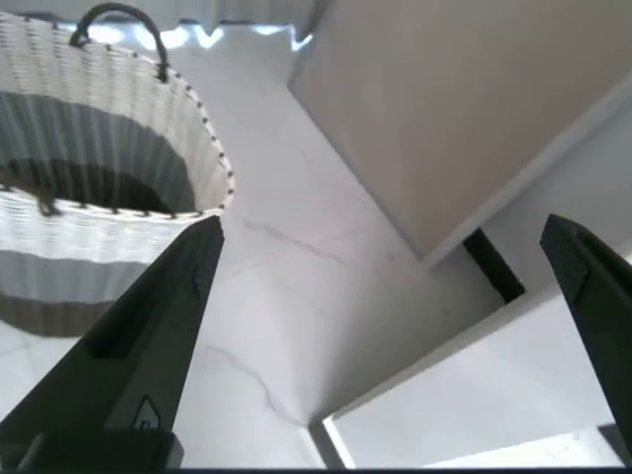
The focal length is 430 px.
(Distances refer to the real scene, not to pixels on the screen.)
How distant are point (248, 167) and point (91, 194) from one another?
44.2 cm

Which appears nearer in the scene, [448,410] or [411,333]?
[448,410]

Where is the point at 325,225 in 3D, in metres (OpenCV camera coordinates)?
(0.029, -0.033, 1.246)

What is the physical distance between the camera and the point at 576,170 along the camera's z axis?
1.009 m

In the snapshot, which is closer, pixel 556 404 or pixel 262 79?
pixel 556 404

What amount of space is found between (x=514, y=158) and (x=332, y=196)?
0.534 m

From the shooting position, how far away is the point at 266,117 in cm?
138.8

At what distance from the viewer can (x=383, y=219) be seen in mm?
1344

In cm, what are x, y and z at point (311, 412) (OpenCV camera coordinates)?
(-1.0, 39.2, 95.0)

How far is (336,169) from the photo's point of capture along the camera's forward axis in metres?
1.385

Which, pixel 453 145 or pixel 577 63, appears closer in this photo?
pixel 577 63

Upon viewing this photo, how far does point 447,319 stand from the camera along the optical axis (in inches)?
48.34

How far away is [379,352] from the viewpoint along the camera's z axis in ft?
3.577

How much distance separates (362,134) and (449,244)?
44.1 centimetres

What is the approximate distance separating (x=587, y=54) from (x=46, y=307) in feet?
3.767

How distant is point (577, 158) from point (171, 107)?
92.3cm

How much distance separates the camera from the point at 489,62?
39.42 inches

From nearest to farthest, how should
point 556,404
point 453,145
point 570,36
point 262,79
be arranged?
point 556,404, point 570,36, point 453,145, point 262,79

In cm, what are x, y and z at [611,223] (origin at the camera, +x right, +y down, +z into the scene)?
(71.7, -3.4, 97.8)

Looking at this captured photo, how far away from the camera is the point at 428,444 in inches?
26.93

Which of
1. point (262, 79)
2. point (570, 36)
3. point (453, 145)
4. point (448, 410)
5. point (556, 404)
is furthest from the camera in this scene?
point (262, 79)

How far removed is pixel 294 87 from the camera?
1.526 m

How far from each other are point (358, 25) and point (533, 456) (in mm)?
1304
